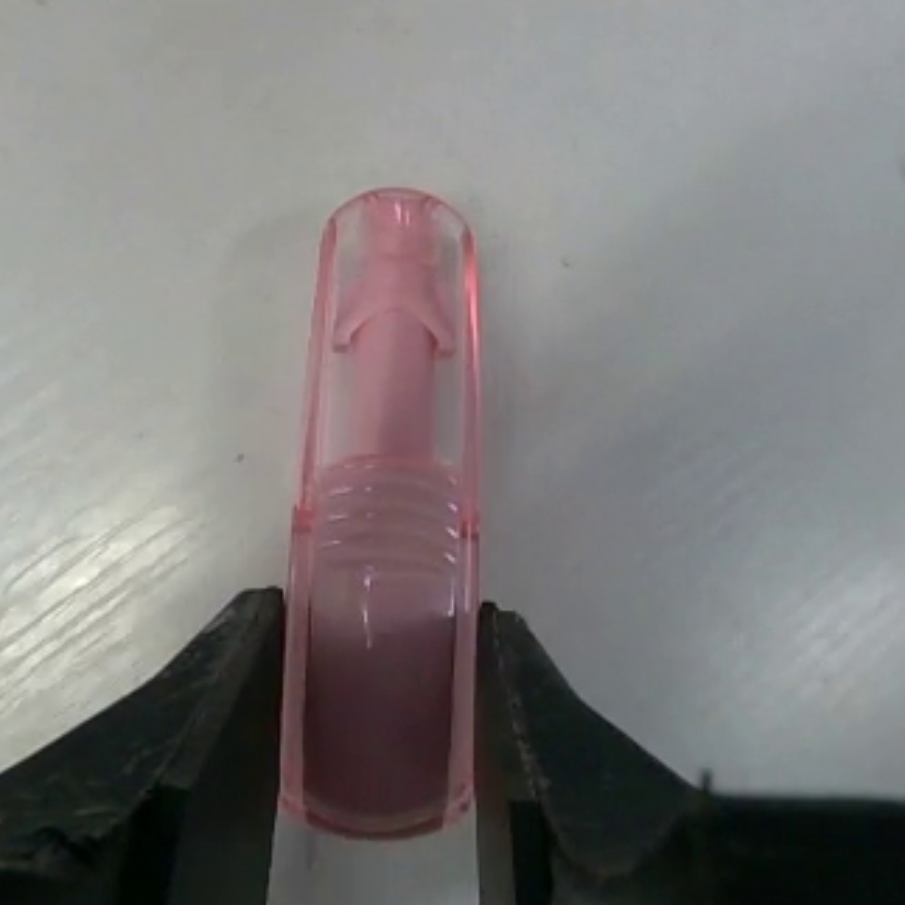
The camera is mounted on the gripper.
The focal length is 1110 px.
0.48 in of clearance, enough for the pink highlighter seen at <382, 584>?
No
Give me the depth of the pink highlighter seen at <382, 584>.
In this image, the depth of the pink highlighter seen at <382, 584> is roughly 0.146 m.
